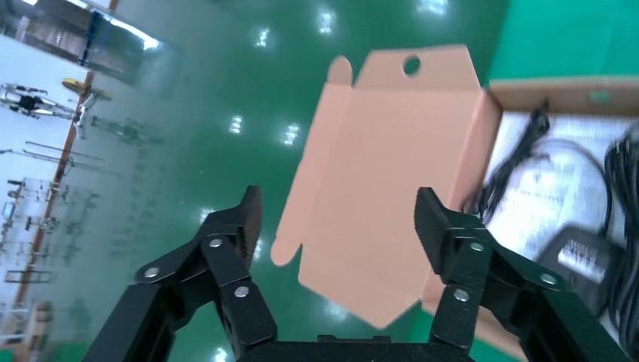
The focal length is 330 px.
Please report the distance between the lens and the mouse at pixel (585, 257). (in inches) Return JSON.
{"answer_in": 11.2}
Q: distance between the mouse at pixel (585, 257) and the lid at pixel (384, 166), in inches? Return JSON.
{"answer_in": 8.3}
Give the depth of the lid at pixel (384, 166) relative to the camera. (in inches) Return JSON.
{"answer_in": 15.7}
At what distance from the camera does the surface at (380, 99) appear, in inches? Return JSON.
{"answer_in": 16.9}
